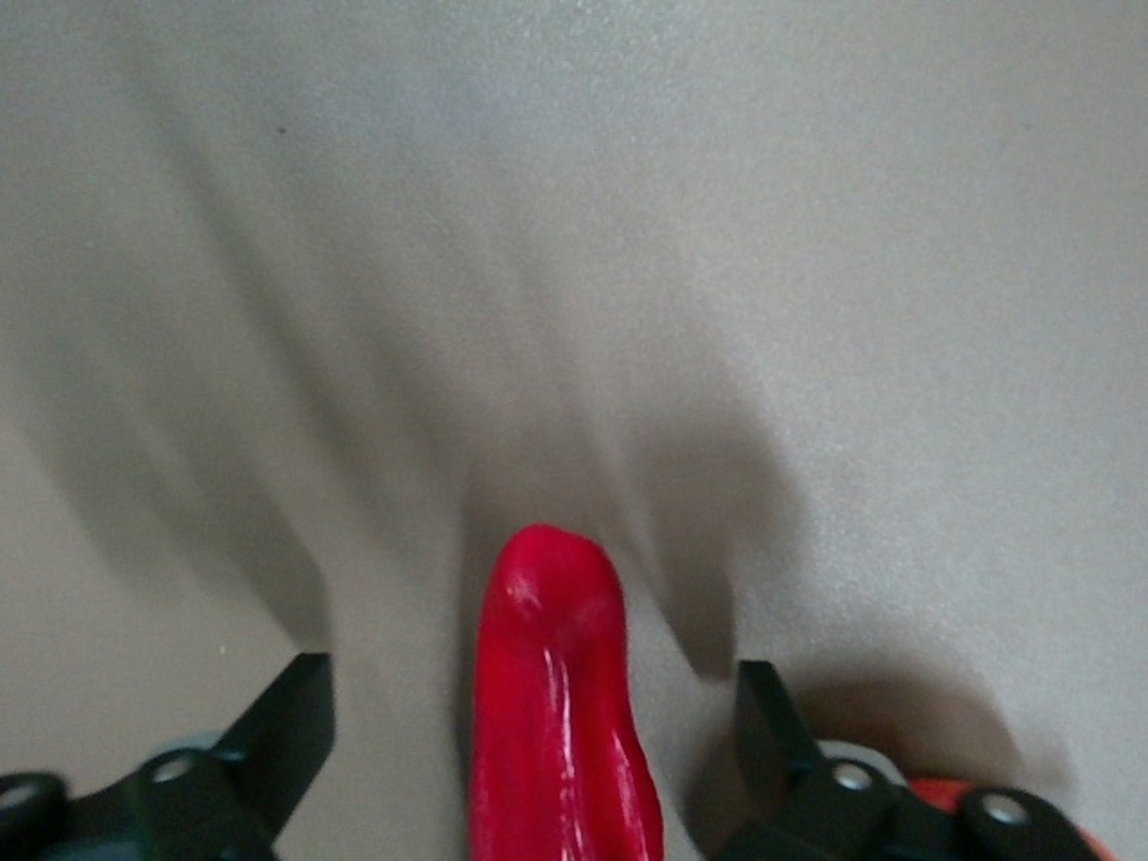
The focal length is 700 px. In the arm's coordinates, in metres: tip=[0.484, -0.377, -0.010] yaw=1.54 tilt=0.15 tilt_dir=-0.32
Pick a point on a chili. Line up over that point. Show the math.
Chili: pixel (558, 720)
Going straight down, the gripper lands at: (536, 701)
Gap right in the image ≈ 0.008 m
Gap up in the image ≈ 0.014 m, ignoring height (the point only appears below the landing spot because of the viewpoint)
Image right, in the arm's axes = (cos(yaw), sin(yaw)) = (cos(1.54), sin(1.54)) = (0.031, 1.000)
Image up, in the arm's axes = (-sin(yaw), cos(yaw)) = (-1.000, 0.031)
Move = gap right × image right + gap up × image up = 0.008 × (0.031, 1.000) + 0.014 × (-1.000, 0.031) = (-0.014, 0.008) m
New position = tip + move = (0.484, -0.377) + (-0.014, 0.008) = (0.470, -0.369) m
Distance to move = √((-0.014)² + 0.008²) = 0.016 m
Lined up already (within 0.02 m)? 0.016 < 0.02, so yes
